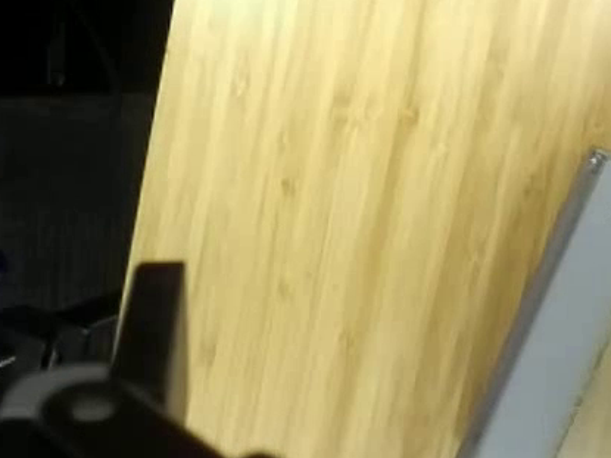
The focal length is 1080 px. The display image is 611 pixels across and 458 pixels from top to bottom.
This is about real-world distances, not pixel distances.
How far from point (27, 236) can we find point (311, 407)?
0.88 m

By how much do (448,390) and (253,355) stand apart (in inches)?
3.03

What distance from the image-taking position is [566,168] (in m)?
0.39

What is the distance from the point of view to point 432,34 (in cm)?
39.4

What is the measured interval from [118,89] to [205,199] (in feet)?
1.24

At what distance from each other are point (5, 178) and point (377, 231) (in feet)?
2.97

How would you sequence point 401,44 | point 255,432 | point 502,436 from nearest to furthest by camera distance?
point 502,436, point 401,44, point 255,432

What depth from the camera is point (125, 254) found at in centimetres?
119.9

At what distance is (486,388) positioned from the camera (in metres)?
0.38

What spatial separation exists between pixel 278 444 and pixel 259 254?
0.248 ft

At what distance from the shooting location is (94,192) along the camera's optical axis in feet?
3.94

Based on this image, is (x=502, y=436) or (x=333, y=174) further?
(x=333, y=174)

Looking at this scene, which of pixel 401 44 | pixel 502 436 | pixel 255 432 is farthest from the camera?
pixel 255 432

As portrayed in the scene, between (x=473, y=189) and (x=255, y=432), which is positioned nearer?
(x=473, y=189)

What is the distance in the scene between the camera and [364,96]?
40.4cm

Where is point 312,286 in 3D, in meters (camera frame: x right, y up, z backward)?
(0.003, -0.022, -0.419)

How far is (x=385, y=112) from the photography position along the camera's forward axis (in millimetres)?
403

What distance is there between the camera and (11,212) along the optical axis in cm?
123.9

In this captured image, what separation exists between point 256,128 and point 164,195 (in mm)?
48

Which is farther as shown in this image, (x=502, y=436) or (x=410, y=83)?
(x=410, y=83)

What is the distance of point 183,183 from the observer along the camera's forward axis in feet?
1.41

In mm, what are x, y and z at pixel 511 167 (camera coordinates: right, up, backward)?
(75, 23, -394)

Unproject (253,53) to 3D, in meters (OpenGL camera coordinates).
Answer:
(-0.020, 0.068, -0.413)
